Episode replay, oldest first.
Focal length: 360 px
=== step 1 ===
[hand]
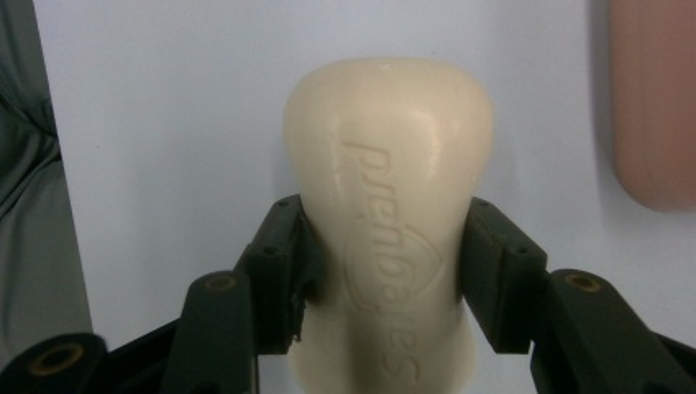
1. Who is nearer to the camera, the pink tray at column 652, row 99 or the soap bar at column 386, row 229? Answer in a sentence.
The soap bar is closer.
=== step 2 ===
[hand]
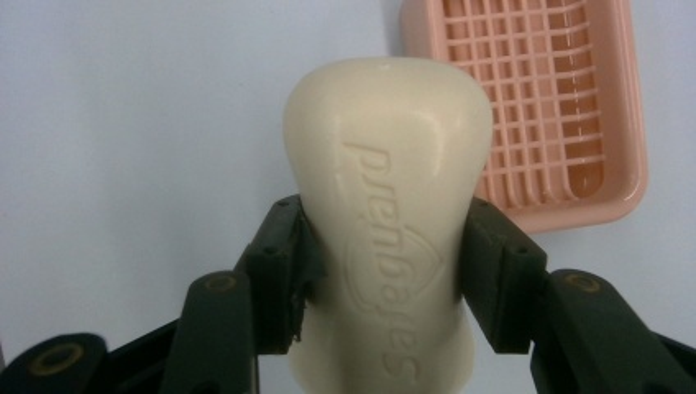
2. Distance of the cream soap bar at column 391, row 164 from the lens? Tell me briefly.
Depth: 0.073 metres.
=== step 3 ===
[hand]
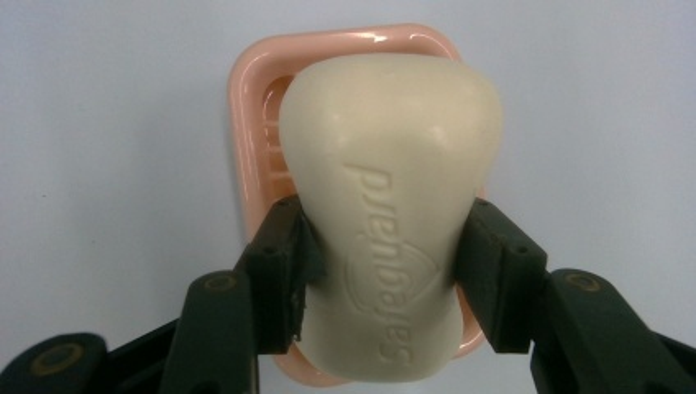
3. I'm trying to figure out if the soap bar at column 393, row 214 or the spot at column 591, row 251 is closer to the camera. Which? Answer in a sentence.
That's the soap bar at column 393, row 214.
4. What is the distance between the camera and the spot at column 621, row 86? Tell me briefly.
Close to 0.167 metres.
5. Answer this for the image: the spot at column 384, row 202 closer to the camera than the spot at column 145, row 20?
yes
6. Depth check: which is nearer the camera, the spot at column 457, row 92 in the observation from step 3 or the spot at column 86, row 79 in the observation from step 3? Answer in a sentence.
The spot at column 457, row 92 in the observation from step 3 is nearer the lens.
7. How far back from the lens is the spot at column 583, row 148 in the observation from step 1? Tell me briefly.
Close to 0.128 metres.
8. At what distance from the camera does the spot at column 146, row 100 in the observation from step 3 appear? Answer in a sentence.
The spot at column 146, row 100 in the observation from step 3 sits about 0.145 metres away.
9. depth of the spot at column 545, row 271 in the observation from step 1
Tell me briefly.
0.068 metres from the camera.
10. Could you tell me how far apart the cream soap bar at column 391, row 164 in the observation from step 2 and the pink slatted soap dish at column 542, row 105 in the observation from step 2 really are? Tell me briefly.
Roughly 0.121 metres in a straight line.
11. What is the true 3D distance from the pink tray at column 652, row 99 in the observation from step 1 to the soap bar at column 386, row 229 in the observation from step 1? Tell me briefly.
About 0.096 metres.
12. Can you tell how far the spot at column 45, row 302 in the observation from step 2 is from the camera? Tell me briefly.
0.160 metres or so.
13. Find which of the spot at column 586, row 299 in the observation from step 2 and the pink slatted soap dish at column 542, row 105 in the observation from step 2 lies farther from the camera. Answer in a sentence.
My answer is the pink slatted soap dish at column 542, row 105 in the observation from step 2.
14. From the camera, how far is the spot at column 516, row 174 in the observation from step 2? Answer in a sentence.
The depth is 0.161 metres.
